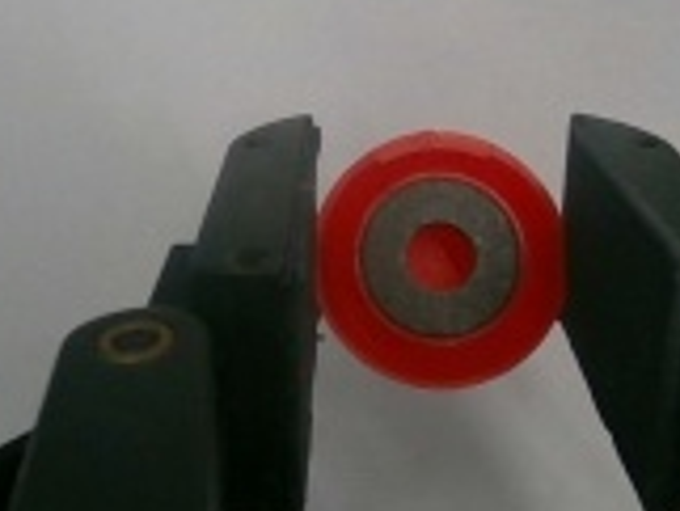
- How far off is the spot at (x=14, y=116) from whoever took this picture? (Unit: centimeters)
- approx. 16.5 cm
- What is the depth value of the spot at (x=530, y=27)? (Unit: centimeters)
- approx. 15.9 cm
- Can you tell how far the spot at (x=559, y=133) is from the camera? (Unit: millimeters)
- approx. 153 mm
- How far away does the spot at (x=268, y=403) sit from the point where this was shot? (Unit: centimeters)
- approx. 7.4 cm
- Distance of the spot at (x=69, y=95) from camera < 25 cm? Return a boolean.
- true
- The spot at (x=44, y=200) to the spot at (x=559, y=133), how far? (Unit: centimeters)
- approx. 8.9 cm
